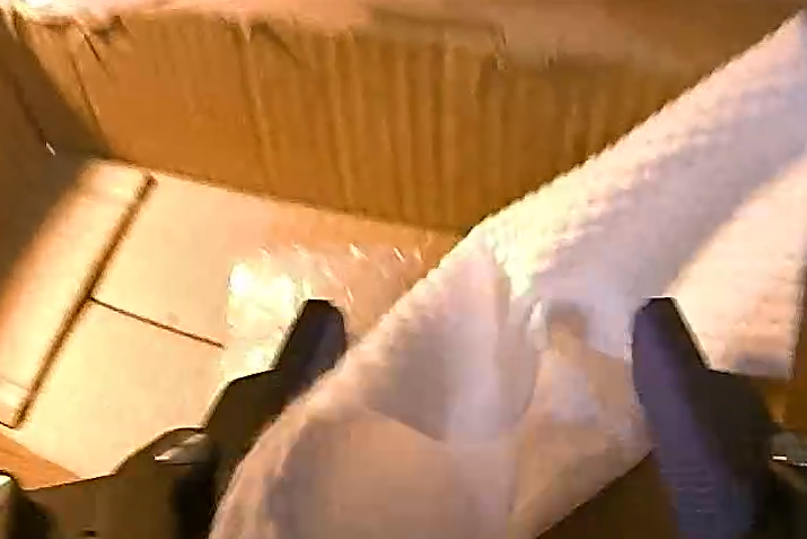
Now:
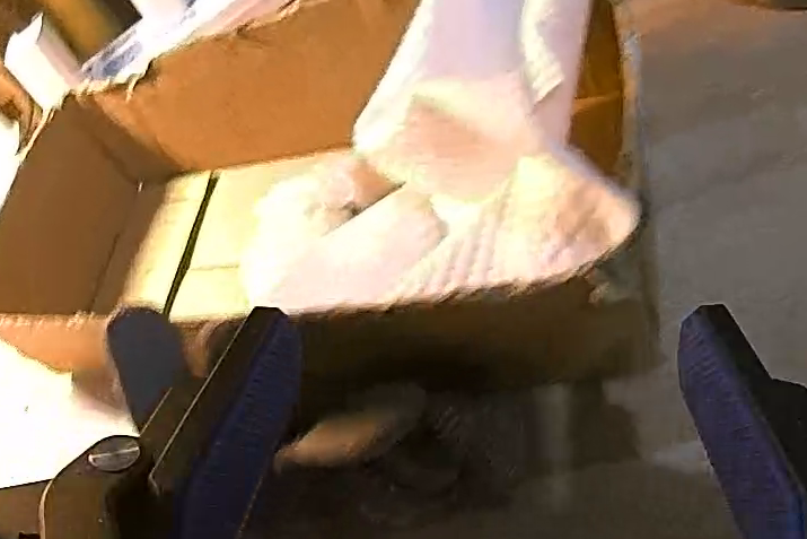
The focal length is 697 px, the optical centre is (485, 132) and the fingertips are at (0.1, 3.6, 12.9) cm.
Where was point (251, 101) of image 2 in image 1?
[242, 113]
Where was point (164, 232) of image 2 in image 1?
[68, 234]
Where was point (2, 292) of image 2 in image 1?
out of view
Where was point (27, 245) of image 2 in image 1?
out of view
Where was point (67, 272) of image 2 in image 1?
out of view
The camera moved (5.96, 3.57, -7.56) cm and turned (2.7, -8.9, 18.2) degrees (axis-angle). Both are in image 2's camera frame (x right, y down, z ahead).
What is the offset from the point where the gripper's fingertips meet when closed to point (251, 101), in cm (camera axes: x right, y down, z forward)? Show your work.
Match in image 1: (242, 113)
Lens distortion: small
Corrected for the turn = (242, 113) rotated by (-2.7, 8.9, -18.2) degrees = (367, 203)
Parallax in x = 367 - 251 = 116 px
Pixels from centre = 367 - 485 = -118 px
Depth = (focal length * move right - pixels from centre * move ahead) / parallax = (697 * 5.96 - (-118) * (-7.56)) / 116 = (4154.12 - 892.08) / 116 = 3262.04 / 116 = 28.1 cm
Right of the camera ~ -9.8 cm
Down from the camera ~ -1.3 cm
Offset = (right, down, depth) - fingertips = (-9.8, -1.3, 28.1) - (0.1, 3.6, 12.9) = (-9.9, -4.9, 15.2) cm
Is that point where the fingertips would close? no
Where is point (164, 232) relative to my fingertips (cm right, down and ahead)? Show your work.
Match in image 1: (68, 234)
Lens distortion: too large to triangulate
Estimated depth ~ 29.8 cm
Right of the camera ~ -15.0 cm
Down from the camera ~ 4.6 cm
Offset = (right, down, depth) - fingertips = (-15.0, 4.6, 29.8) - (0.1, 3.6, 12.9) = (-15.1, 1.0, 16.9) cm
Is that point where the fingertips would close? no
